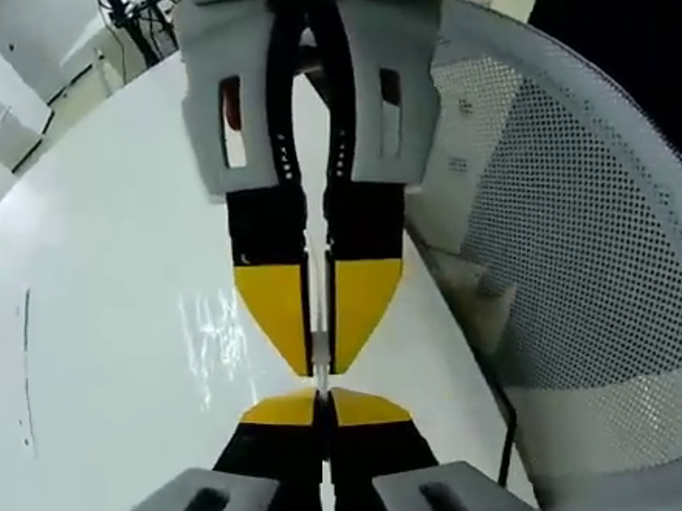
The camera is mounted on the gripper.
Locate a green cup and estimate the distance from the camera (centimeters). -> not in frame
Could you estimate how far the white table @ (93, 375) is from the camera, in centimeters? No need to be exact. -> 28 cm
